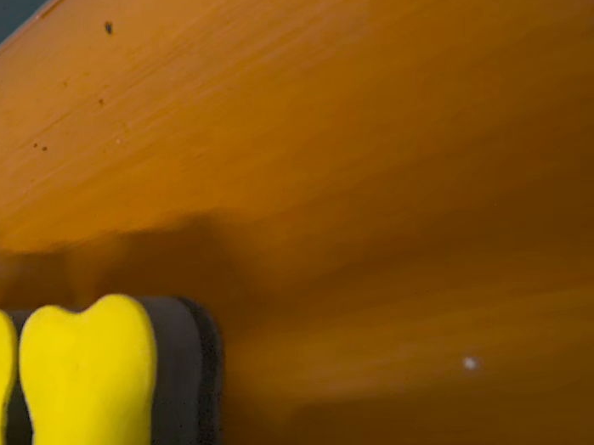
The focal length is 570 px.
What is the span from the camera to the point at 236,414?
120mm

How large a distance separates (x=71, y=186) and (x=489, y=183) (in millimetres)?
98

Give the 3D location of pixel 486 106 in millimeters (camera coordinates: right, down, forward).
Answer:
(29, -18, 109)

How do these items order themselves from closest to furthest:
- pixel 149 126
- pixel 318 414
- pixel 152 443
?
pixel 152 443, pixel 318 414, pixel 149 126

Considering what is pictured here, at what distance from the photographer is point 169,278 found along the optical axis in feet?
0.430

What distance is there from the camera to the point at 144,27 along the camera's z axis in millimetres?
139

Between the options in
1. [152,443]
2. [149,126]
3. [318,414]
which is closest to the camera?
[152,443]

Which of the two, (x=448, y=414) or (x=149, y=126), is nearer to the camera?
(x=448, y=414)

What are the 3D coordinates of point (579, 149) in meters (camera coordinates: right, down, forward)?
(0.040, -0.010, 0.104)

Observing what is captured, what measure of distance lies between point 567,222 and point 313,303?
1.65 inches

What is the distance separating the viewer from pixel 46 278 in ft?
0.485

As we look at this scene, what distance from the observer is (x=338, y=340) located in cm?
11.5

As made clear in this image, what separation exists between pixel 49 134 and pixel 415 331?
106mm

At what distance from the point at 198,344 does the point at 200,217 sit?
3.0 cm

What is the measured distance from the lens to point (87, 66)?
14.7cm

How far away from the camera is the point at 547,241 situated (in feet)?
0.342

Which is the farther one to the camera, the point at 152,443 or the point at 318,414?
the point at 318,414

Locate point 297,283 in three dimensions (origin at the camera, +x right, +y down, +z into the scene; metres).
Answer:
(-0.001, 0.011, 0.119)

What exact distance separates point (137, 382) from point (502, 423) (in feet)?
0.192

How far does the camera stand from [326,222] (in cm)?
11.7

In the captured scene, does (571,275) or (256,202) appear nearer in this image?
(571,275)

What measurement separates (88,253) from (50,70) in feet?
0.175

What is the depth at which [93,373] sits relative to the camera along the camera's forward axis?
0.097 m
